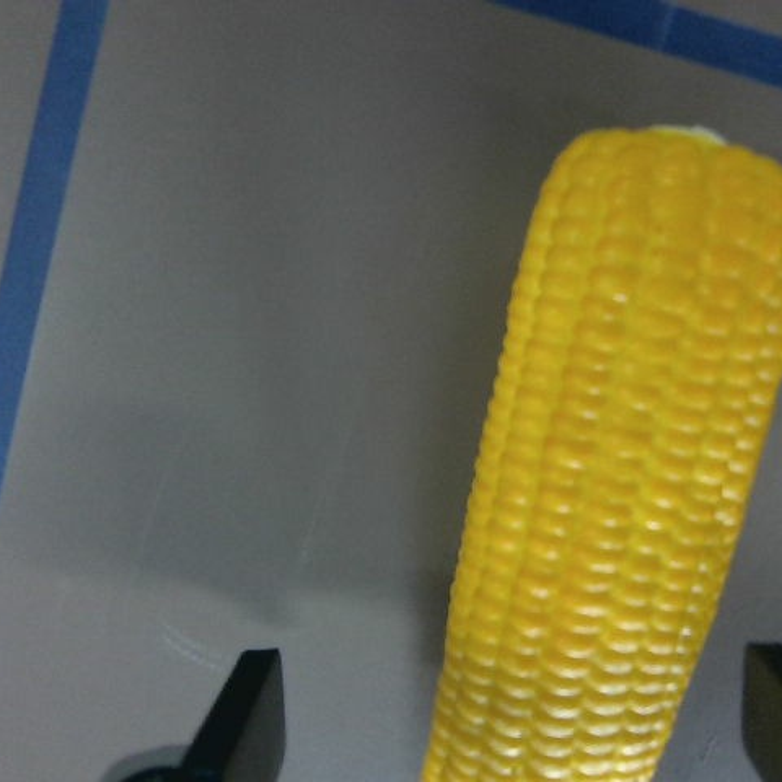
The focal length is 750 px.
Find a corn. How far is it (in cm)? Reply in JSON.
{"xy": [658, 294], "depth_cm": 11.5}
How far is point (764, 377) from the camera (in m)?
0.121
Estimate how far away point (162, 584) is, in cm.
17.2
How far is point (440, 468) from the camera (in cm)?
16.7
